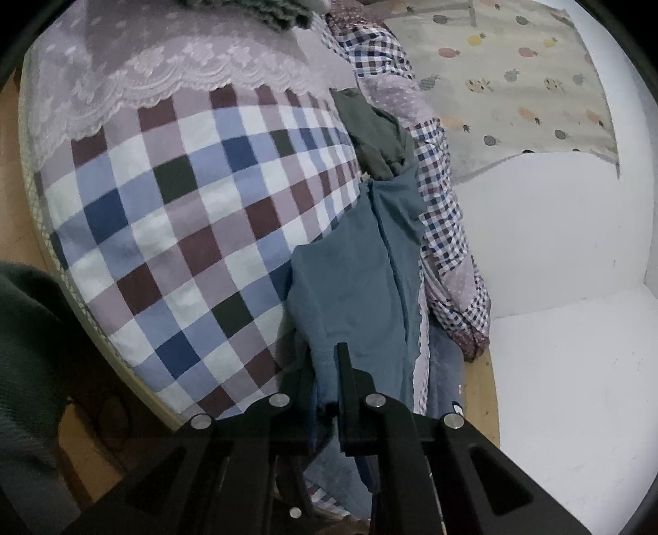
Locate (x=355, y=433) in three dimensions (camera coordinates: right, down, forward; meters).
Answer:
(0.009, 0.046, 0.068)

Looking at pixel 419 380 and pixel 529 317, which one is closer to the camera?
pixel 419 380

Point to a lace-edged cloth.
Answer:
[165,78]

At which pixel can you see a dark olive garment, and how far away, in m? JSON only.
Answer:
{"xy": [379, 139], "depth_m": 0.415}

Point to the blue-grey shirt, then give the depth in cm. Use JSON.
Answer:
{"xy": [357, 280], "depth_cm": 28.4}

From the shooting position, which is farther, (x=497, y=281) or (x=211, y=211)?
(x=497, y=281)

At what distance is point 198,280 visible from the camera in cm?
14.2

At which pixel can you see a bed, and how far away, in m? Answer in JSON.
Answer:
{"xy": [173, 230], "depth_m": 0.125}

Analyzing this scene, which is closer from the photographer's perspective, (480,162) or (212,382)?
(212,382)

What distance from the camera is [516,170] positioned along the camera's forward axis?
102.8 cm

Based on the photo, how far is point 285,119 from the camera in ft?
0.598

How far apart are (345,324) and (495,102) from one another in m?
1.503

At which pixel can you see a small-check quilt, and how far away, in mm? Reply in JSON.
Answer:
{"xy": [444, 230], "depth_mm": 949}

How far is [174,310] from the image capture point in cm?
13.4

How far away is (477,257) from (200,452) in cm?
170.1

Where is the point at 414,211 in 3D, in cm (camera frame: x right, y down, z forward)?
(19.6, -16.1, 50.9)

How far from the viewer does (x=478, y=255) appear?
1394 mm

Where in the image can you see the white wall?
(555, 230)

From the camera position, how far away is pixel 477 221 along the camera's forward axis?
128.4cm

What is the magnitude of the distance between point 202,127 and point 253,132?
0.139ft

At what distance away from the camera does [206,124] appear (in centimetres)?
12.5

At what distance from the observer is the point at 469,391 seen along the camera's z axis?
1.164 metres

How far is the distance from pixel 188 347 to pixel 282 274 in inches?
3.38
